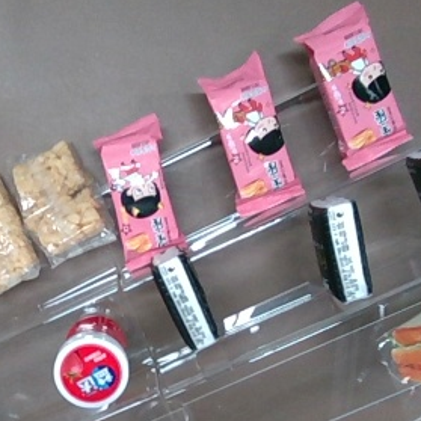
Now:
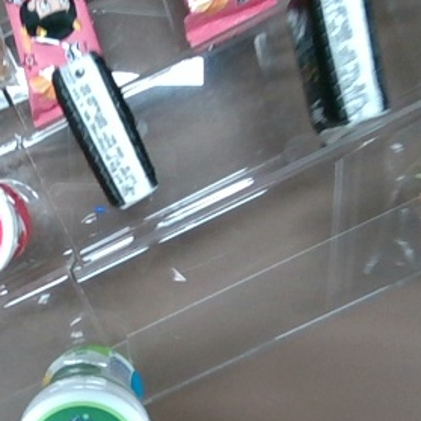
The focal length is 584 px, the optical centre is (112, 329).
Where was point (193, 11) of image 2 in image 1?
[242, 196]
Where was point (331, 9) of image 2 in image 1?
[336, 232]
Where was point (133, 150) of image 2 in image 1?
[203, 316]
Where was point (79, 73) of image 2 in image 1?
[170, 269]
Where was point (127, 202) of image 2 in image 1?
[198, 348]
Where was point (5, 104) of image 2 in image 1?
[101, 244]
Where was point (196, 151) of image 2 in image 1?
[239, 275]
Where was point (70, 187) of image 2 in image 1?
[145, 299]
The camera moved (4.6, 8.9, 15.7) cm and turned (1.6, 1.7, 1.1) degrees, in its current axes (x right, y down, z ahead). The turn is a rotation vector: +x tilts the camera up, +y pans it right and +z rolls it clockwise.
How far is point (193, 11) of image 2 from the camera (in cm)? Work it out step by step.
Match in image 1: (242, 196)
Lens distortion: too large to triangulate
Depth by eye ≈ 34.7 cm
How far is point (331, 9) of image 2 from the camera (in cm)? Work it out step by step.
Match in image 1: (336, 232)
Lens distortion: too large to triangulate
Depth by eye ≈ 27.3 cm
